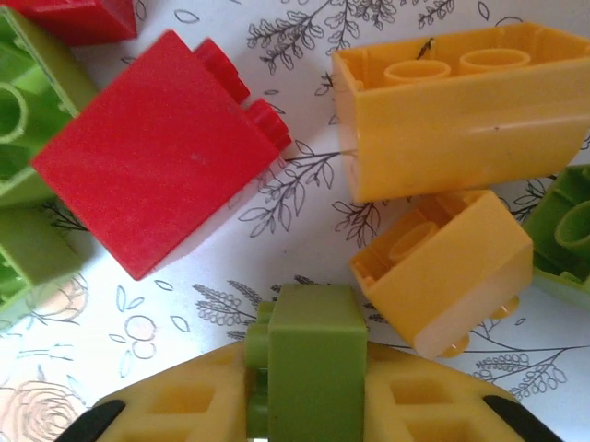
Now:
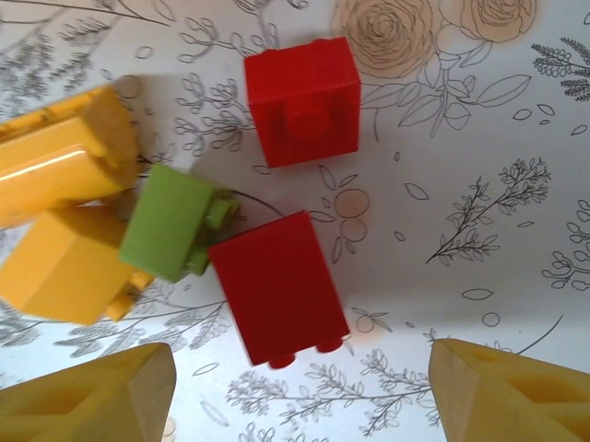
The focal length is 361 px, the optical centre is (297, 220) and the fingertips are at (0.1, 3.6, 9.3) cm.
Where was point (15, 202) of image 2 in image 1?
[424, 169]
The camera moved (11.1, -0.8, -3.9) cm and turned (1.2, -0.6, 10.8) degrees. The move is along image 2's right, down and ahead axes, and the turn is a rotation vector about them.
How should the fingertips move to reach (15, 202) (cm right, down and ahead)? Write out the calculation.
Same point in image 1: (424, 169)
Lens distortion: small
With the camera's turn undone = (424, 169) rotated by (-1.2, 0.6, -10.8) degrees = (417, 153)
Disparity in x = 417 − 15 = 402 px
Pixels from centre = 417 − 297 = 120 px
Depth = (focal length × move right − pixels from centre × move ahead) / disparity = (361 × 11.1 − 120 × (-3.9)) / 402 = (4007.1 − (-468)) / 402 = 4475.1 / 402 = 11.1 cm
Right of the camera = (x − centre x) × depth / focal length = (15 − 297) × 11.1 / 361 = -8.7 cm
Down from the camera = (y − centre y) × depth / focal length = (202 − 220) × 11.1 / 361 = -0.6 cm
Offset = (right, down, depth) − fingertips = (-8.7, -0.6, 11.1) − (0.1, 3.6, 9.3) = (-8.8, -4.2, 1.8) cm
Is that point where the fingertips would close? no
